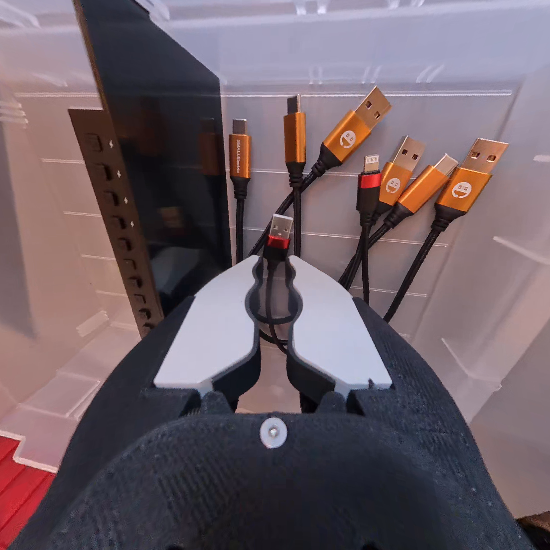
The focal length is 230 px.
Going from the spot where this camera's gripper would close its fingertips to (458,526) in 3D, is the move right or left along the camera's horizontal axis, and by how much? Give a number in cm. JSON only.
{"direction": "right", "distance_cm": 3.1}

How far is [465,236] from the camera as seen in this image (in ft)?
0.41

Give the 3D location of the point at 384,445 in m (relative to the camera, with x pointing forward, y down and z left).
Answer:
(0.048, 0.035, -0.023)

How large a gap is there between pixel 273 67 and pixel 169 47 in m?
0.05

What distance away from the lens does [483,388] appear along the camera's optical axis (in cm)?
11.5

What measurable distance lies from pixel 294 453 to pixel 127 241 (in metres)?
0.09

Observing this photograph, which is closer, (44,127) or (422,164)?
(422,164)

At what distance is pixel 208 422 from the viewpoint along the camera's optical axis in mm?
51

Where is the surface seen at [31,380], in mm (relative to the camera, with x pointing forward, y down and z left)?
(166, 76, 176)

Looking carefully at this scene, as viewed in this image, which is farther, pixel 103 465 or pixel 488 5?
pixel 488 5

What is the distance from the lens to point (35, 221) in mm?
178

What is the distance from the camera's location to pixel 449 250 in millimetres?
133

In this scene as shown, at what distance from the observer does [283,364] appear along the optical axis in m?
0.19

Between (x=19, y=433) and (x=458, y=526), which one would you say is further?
(x=19, y=433)

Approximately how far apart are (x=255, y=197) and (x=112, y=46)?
0.288ft

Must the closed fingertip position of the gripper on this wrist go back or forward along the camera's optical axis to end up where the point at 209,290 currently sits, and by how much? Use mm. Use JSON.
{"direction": "back", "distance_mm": 46}

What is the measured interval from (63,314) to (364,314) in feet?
0.76

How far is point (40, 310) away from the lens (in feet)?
0.58

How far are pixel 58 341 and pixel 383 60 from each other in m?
0.28

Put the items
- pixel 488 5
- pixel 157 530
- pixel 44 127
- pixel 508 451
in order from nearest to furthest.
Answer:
1. pixel 157 530
2. pixel 488 5
3. pixel 44 127
4. pixel 508 451

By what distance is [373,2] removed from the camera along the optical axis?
3.70 inches

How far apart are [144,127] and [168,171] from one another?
1.5 centimetres

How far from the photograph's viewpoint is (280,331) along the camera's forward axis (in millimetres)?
184

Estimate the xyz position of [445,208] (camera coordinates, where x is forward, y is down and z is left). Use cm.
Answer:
(11.6, -3.4, -8.6)

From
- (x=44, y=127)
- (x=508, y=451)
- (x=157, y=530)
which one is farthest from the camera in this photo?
(x=508, y=451)

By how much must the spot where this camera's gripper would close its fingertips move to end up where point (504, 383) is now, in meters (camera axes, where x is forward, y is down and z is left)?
(0.025, 0.089, -0.169)

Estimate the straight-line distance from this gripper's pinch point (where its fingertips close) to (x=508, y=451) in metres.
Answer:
0.27
